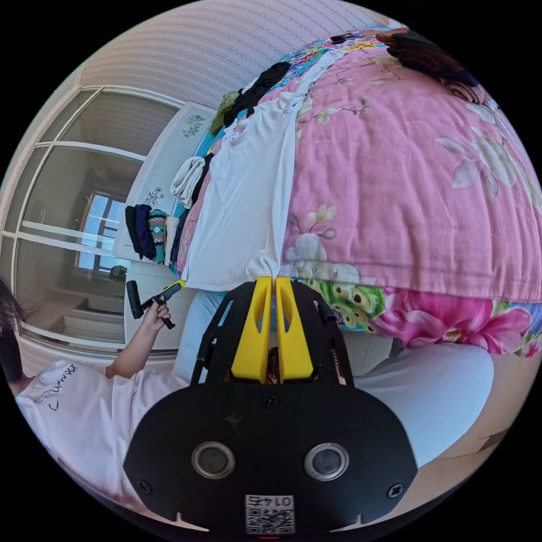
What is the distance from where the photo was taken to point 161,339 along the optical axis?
4.718 feet

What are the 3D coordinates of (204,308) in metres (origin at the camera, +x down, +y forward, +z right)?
(0.108, 0.519, -0.236)

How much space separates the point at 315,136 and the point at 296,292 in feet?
1.026

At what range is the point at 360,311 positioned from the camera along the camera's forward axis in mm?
206

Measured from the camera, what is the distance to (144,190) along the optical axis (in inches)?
42.47

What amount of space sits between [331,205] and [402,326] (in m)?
0.188

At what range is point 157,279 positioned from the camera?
4.549 feet

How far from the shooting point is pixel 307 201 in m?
0.231

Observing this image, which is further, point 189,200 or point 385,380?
point 189,200

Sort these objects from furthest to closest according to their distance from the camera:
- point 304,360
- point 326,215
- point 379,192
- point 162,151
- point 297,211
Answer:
point 162,151, point 297,211, point 326,215, point 379,192, point 304,360

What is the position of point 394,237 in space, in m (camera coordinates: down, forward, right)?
(-0.043, 0.141, 0.135)

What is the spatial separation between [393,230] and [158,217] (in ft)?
3.804

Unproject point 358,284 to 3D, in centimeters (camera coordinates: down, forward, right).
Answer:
(1.0, 18.6, 11.1)

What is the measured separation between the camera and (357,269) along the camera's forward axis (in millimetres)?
183

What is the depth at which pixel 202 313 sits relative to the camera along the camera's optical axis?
19.93 inches

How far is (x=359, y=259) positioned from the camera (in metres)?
0.177

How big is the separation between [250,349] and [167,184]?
5.851 feet

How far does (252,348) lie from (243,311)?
2.4 centimetres

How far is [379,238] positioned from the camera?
15.5cm

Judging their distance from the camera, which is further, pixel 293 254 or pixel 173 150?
pixel 173 150

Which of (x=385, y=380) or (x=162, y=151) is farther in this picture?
(x=162, y=151)

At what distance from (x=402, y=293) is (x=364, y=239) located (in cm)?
8.0

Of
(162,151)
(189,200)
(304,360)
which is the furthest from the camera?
(162,151)
